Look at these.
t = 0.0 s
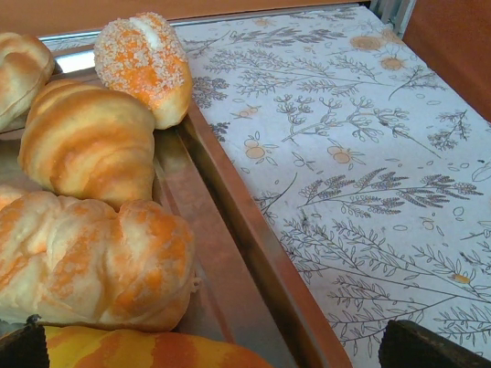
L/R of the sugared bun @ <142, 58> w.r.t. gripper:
Left
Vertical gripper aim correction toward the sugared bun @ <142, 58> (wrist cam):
Up
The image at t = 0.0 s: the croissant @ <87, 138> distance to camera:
7in
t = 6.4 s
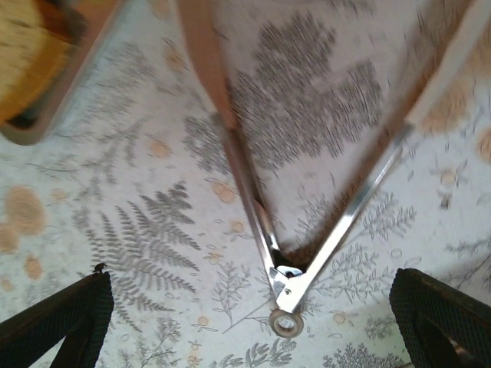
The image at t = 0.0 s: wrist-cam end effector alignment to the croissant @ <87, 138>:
Left: 3in; up: 1in
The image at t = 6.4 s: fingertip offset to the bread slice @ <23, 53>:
Left: 6in; up: 2in; forward: 6in
